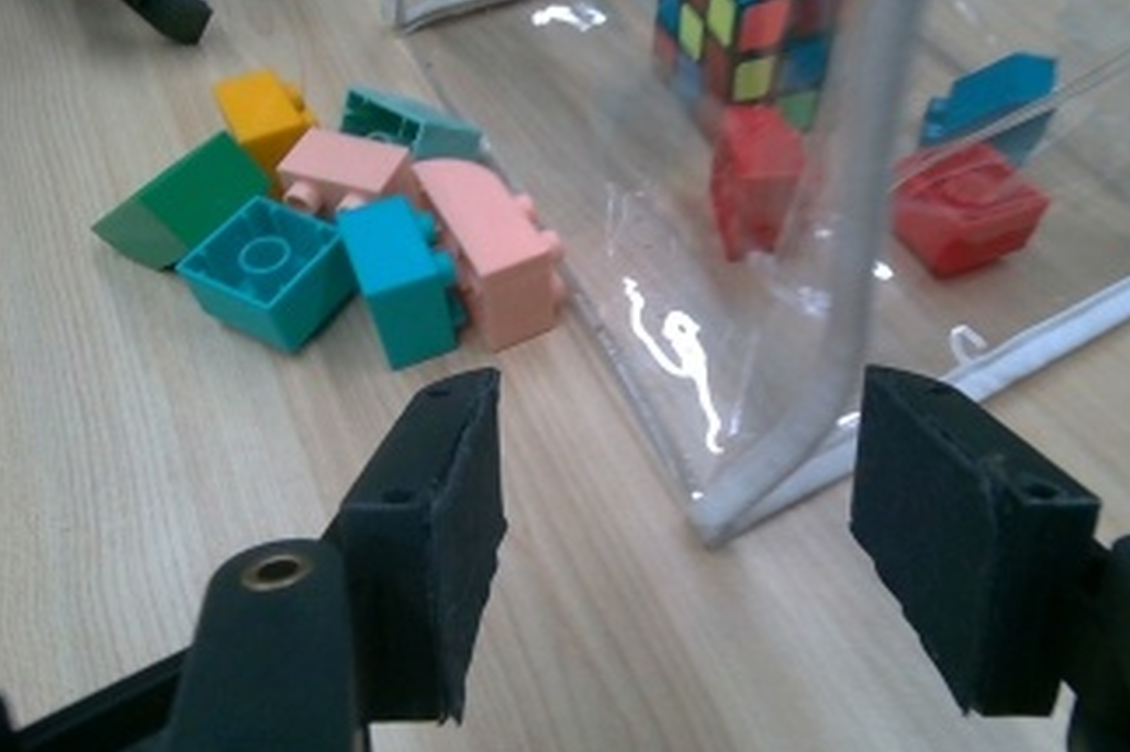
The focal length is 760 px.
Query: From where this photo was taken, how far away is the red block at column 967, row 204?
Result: 22.0 centimetres.
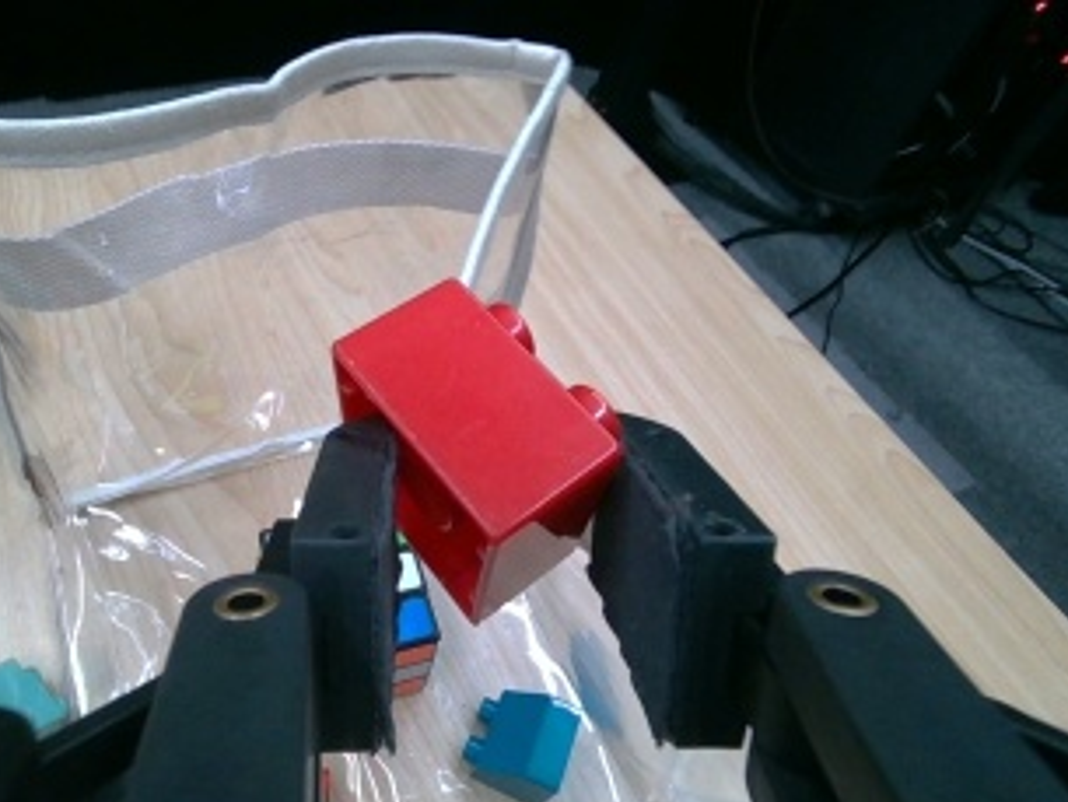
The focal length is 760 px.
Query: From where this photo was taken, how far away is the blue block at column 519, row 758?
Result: 27.0 centimetres.
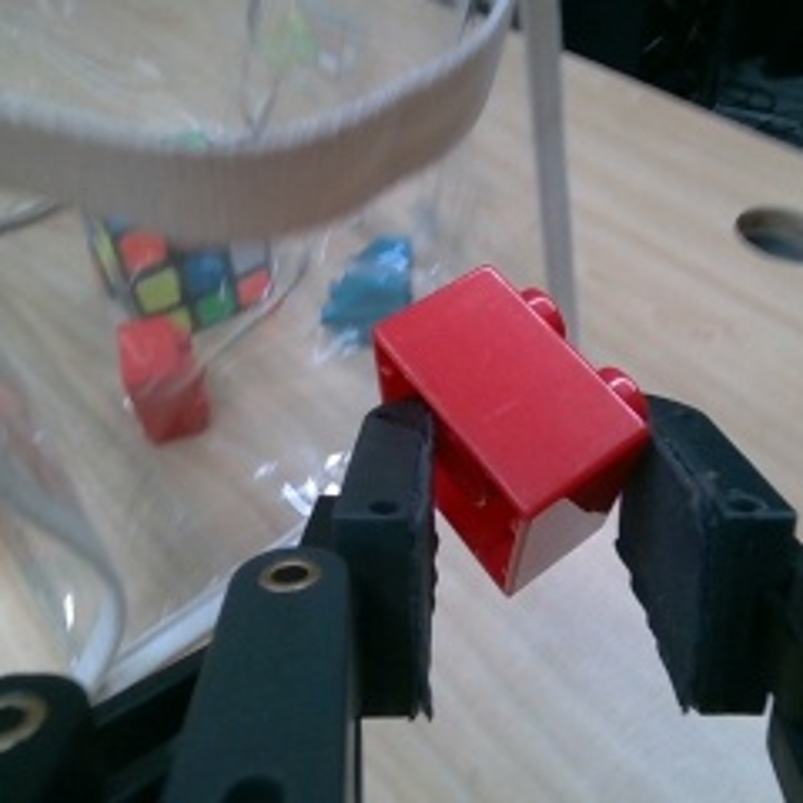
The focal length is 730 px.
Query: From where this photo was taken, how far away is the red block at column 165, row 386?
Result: 24.4 centimetres.
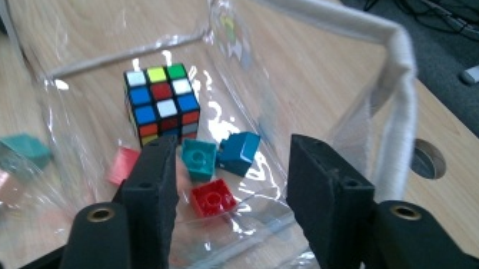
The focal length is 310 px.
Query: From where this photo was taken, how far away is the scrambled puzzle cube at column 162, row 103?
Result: 26.1 centimetres.
